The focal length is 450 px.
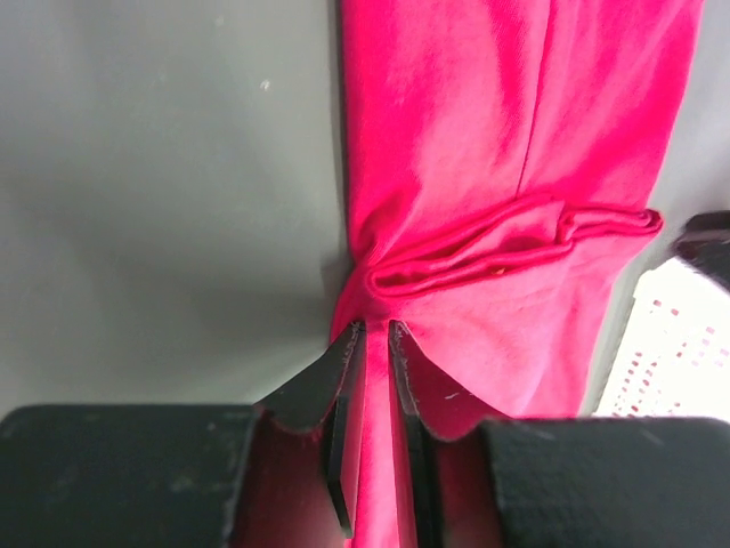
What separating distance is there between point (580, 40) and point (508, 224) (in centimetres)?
7.4

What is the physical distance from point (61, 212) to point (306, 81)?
60mm

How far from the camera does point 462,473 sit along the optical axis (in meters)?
0.043

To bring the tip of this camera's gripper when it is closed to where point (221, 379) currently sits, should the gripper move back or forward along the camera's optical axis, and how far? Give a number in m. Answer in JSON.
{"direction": "back", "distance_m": 0.025}

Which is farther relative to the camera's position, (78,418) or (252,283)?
(252,283)

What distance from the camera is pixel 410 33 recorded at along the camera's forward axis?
0.384 feet

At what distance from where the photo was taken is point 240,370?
12.7cm

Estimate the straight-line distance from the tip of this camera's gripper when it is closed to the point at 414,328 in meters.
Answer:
0.018

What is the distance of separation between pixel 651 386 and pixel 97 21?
0.462 meters

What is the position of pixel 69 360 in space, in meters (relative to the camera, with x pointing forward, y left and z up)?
(0.095, 0.065, -0.018)

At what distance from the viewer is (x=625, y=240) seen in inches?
8.72

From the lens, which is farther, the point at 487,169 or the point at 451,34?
the point at 487,169

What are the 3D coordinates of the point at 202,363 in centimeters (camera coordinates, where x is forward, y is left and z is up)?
(11.7, 4.5, -2.3)

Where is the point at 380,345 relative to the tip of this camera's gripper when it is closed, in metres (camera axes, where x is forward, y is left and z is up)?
(0.003, -0.002, -0.005)

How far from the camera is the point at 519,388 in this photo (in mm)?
225

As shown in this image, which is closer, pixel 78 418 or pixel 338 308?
pixel 78 418

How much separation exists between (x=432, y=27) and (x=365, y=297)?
3.13 inches

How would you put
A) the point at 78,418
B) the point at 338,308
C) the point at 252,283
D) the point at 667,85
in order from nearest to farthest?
the point at 78,418, the point at 252,283, the point at 338,308, the point at 667,85

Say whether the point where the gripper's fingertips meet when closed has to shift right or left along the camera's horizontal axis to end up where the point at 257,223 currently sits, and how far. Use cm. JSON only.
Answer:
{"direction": "left", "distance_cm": 3.0}

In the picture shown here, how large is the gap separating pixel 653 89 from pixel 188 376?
0.228 m

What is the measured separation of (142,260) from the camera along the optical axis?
0.097 metres

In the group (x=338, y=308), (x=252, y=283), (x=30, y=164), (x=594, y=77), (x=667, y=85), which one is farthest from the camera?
(x=667, y=85)

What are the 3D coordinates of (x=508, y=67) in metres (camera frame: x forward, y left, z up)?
(0.144, -0.045, 0.067)

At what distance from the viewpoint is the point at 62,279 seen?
8.8cm

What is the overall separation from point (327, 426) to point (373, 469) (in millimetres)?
124

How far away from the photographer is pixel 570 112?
0.585 feet

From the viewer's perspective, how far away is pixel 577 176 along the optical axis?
197 millimetres
